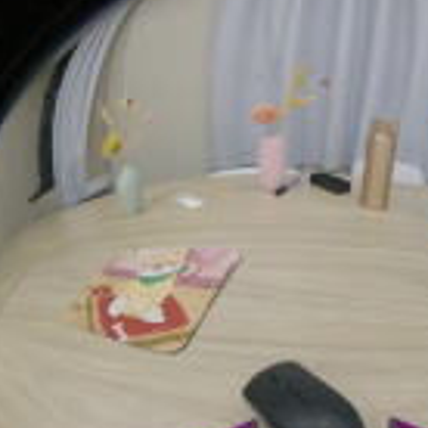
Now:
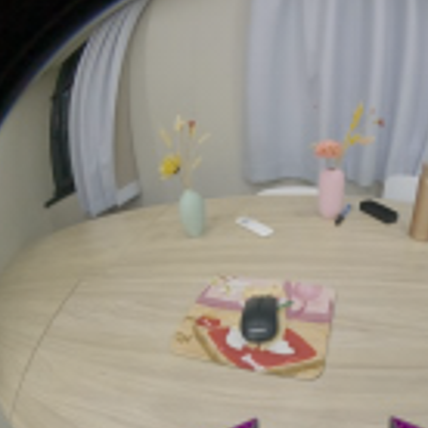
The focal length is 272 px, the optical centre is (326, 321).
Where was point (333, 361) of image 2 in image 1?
[205, 332]
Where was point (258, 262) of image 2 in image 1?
[175, 231]
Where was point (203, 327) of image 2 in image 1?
[96, 296]
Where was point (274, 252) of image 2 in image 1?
[195, 222]
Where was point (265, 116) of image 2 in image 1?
[228, 102]
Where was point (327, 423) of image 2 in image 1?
[170, 412]
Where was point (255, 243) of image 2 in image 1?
[182, 216]
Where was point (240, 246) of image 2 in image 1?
[165, 219]
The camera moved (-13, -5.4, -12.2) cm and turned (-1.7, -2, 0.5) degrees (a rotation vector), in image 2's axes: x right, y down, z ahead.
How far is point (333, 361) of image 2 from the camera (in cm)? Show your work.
Match in image 1: (205, 332)
Lens distortion: too large to triangulate
Depth by eye ≈ 40.0 cm
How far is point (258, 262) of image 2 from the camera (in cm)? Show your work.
Match in image 1: (175, 231)
Lens distortion: too large to triangulate
Depth by eye ≈ 57.3 cm
